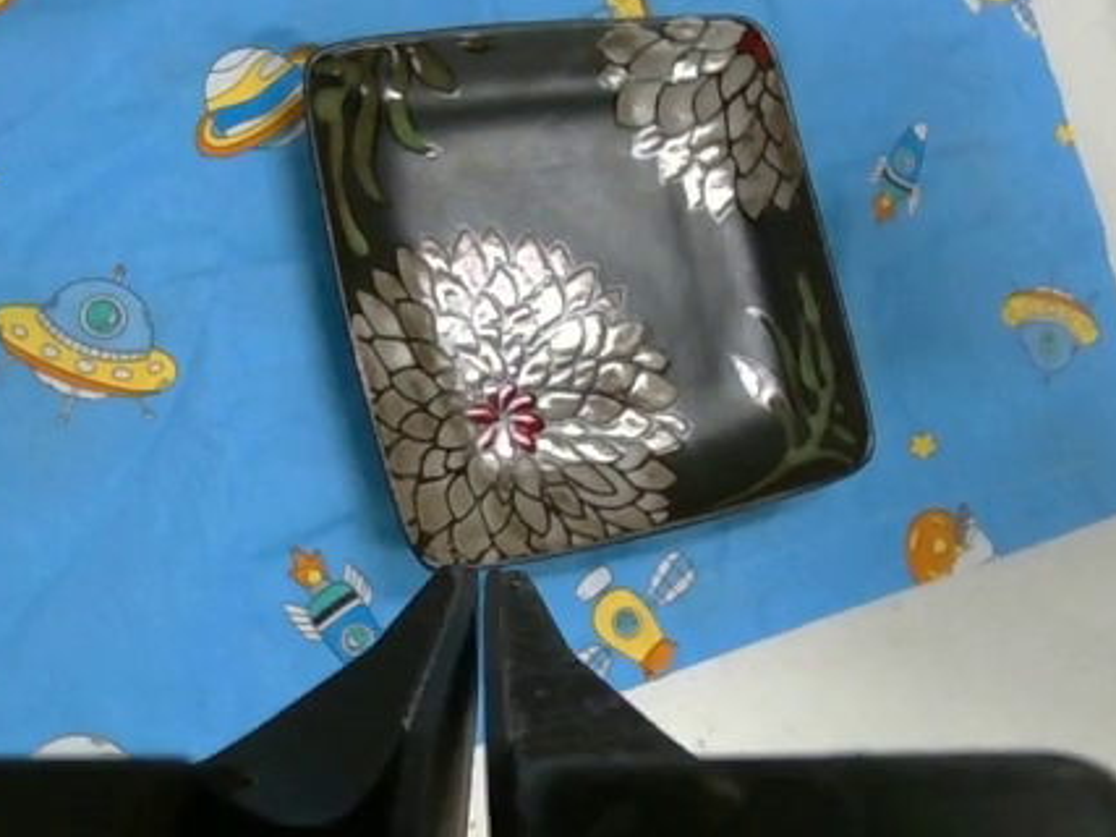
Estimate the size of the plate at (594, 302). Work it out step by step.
Real span ≈ 19.4 cm
Edges: (531, 28), (645, 533)
Span in pixels = √((645 − 531)² + (533 − 28)²) = 518 px
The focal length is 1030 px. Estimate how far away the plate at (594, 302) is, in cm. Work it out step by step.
Depth = focal length × real span ÷ span in pixels = 1030 × 19.4 ÷ 518 = 38.6 cm
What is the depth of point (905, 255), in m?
0.446
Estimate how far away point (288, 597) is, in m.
0.348
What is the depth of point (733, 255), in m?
0.408
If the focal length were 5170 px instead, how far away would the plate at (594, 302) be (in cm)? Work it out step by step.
Depth = focal length × real span ÷ span in pixels = 5170 × 19.4 ÷ 518 = 193.6 cm
